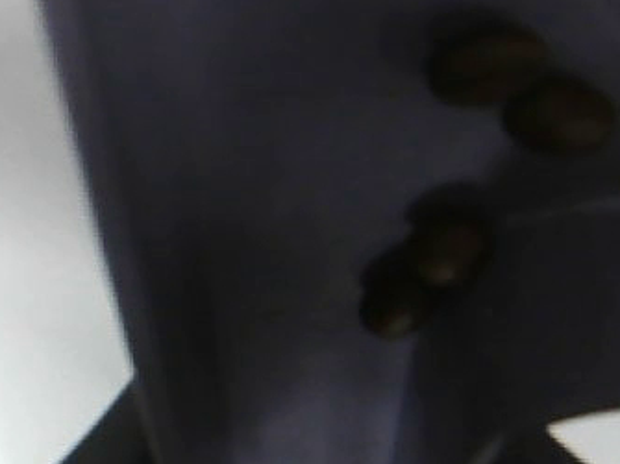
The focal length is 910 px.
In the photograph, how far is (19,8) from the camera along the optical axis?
113 mm

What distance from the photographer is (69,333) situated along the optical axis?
0.544 feet

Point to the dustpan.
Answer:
(263, 134)

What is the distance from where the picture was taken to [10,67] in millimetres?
119

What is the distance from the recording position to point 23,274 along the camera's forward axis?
154 millimetres

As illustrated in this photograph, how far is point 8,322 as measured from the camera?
6.48 inches

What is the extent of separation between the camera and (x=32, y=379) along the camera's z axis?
0.18 m

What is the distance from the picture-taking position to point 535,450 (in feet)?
0.30

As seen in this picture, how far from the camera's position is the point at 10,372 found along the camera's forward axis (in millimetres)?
178
